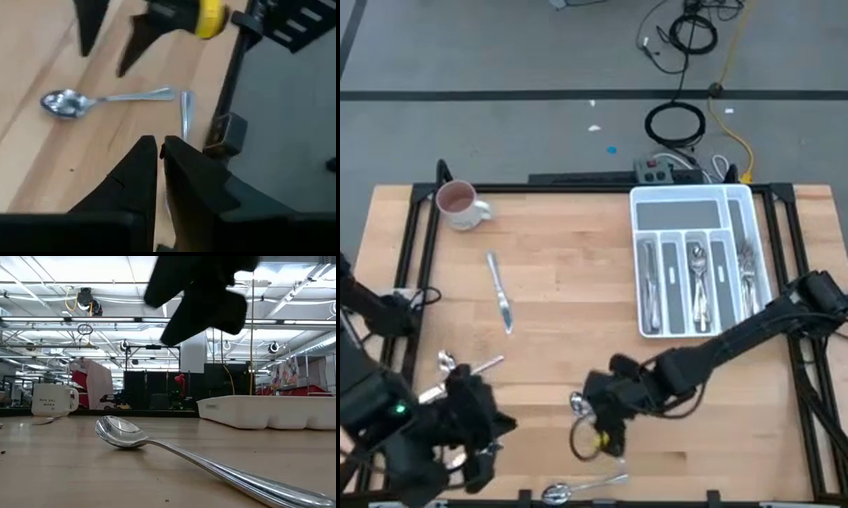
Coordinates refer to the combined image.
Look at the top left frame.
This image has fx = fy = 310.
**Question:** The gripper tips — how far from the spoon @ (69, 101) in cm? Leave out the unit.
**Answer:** 27.3

